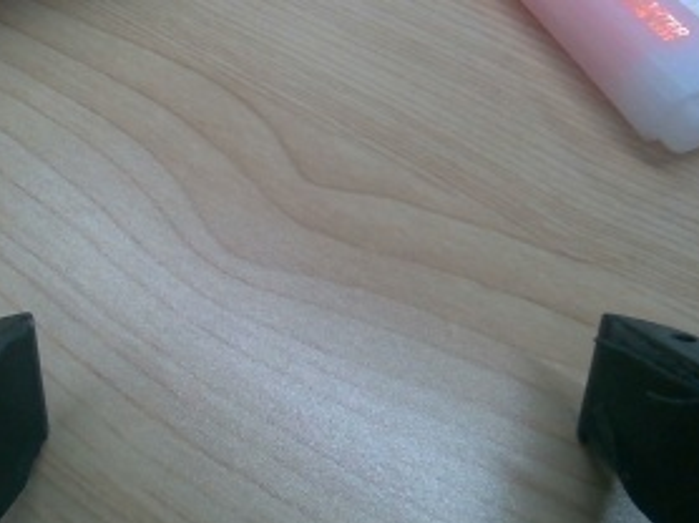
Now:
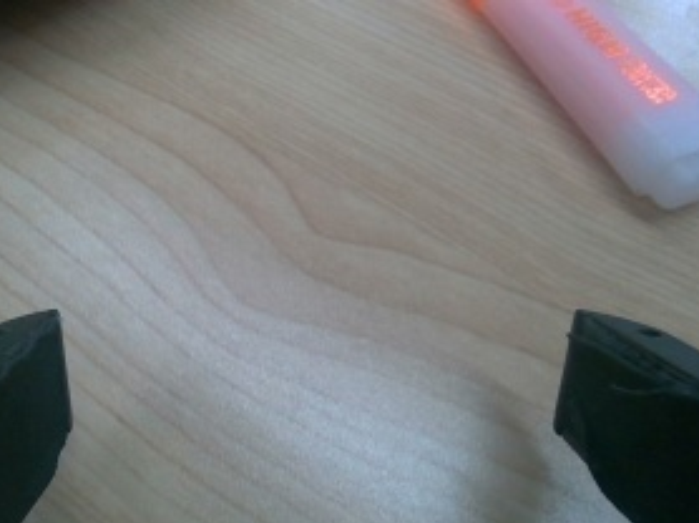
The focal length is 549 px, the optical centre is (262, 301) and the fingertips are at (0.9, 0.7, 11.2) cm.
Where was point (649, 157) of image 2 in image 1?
[660, 98]
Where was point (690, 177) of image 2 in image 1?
out of view
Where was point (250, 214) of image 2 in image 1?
[237, 163]
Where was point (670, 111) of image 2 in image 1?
[682, 48]
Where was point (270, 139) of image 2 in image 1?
[258, 86]
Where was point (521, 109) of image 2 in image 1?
[522, 54]
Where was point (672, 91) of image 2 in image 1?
[684, 27]
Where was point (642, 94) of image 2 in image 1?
[653, 32]
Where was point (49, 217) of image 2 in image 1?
[22, 167]
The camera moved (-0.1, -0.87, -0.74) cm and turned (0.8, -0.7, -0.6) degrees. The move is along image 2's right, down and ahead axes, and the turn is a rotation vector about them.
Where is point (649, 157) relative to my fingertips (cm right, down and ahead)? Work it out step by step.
In image 1: (660, 98)
Lens distortion: small
Without the rotation = (660, 98) rotated by (-0.8, 0.7, 0.6) degrees = (670, 109)
Disparity in y = 109 - 157 = -48 px
Pixels from centre = 109 - 301 = -192 px
Depth = (focal length * move down - pixels from centre * move ahead) / disparity = (549 * (-0.87) - (-192) * (-0.74)) / (-48) = (-477.63 - 142.08) / (-48) = -619.71 / (-48) = 12.9 cm
Right of the camera = (x - centre x) * depth / focal length = (649 - 262) * 12.9 / 549 = 9.1 cm
Down from the camera = (y - centre y) * depth / focal length = (157 - 301) * 12.9 / 549 = -3.4 cm
Offset = (right, down, depth) - fingertips = (9.1, -3.4, 12.9) - (0.9, 0.7, 11.2) = (8.2, -4.1, 1.7) cm
Would the fingertips close on that exact spot? no
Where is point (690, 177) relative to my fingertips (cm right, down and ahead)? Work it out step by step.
In image 1: out of view, so can't triangulate
Estimated depth ~ 12.1 cm
Right of the camera = (x - centre x) * depth / focal length = (690 - 262) * 12.1 / 549 = 9.4 cm
Down from the camera = (y - centre y) * depth / focal length = (177 - 301) * 12.1 / 549 = -2.7 cm
Offset = (right, down, depth) - fingertips = (9.4, -2.7, 12.1) - (0.9, 0.7, 11.2) = (8.5, -3.4, 0.9) cm
Would the fingertips close on that exact spot? no
